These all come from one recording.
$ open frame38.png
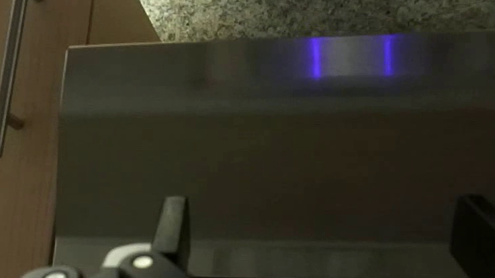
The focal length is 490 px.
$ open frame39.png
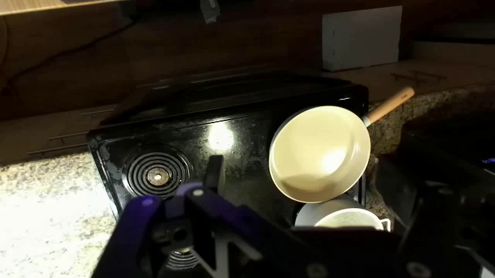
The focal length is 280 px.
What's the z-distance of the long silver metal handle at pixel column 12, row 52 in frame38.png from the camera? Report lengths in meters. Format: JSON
{"value_m": 0.423}
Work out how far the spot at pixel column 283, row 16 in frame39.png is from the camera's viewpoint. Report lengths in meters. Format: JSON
{"value_m": 1.593}
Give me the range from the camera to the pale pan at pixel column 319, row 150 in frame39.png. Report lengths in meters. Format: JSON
{"value_m": 0.832}
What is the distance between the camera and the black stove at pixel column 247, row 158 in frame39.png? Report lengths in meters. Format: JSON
{"value_m": 0.809}
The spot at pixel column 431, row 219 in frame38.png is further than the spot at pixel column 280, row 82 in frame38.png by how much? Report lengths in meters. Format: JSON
{"value_m": 0.072}
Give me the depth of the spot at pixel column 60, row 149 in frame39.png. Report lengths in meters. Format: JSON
{"value_m": 0.817}
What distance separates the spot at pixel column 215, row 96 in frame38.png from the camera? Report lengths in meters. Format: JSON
{"value_m": 0.269}
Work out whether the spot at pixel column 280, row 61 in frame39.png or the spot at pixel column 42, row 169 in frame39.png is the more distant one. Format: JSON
{"value": "spot at pixel column 280, row 61 in frame39.png"}
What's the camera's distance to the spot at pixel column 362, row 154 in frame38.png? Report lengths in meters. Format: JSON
{"value_m": 0.291}
